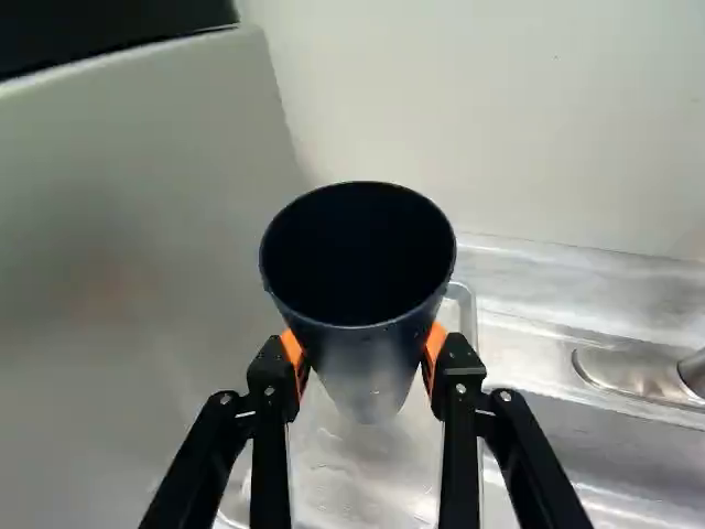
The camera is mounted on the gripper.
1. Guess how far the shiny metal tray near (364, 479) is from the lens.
0.255 meters
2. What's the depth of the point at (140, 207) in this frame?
0.149 meters
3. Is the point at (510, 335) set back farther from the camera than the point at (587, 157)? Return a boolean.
true
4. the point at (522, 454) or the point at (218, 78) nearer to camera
the point at (522, 454)
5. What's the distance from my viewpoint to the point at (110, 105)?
0.126 meters
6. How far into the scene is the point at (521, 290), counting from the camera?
0.368 meters
